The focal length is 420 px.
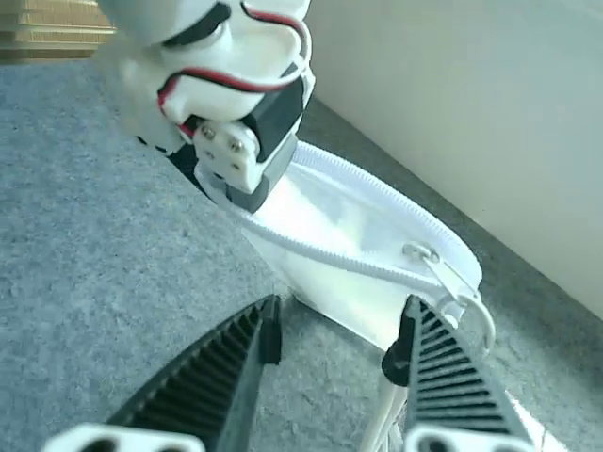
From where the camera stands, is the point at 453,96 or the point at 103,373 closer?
the point at 103,373

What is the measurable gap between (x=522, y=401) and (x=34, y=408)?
1.144 feet

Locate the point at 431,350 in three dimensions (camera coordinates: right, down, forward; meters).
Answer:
(0.028, 0.029, 0.101)

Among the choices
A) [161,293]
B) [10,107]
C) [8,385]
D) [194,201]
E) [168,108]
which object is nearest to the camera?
[168,108]

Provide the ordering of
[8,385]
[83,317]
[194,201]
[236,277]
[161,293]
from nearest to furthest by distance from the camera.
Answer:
[8,385], [83,317], [161,293], [236,277], [194,201]

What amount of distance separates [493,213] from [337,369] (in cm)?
29.0

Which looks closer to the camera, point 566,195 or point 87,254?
point 87,254

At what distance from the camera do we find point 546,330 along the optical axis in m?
0.41

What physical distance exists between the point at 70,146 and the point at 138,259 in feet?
0.57

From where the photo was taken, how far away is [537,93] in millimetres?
420

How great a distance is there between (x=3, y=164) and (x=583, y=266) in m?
0.58

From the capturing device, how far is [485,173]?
490 mm

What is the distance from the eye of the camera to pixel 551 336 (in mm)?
408

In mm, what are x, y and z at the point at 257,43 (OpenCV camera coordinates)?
(-18, -61, 142)

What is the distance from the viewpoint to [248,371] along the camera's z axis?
0.329 feet

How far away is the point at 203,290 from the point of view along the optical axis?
1.135 feet

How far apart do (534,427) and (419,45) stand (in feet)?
1.35

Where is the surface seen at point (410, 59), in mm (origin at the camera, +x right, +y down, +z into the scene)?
(119, -204, 520)

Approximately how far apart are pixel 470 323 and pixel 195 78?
345mm

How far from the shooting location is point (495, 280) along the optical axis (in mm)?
448

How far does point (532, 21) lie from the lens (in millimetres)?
403

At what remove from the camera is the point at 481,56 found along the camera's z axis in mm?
452

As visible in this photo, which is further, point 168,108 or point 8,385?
point 8,385
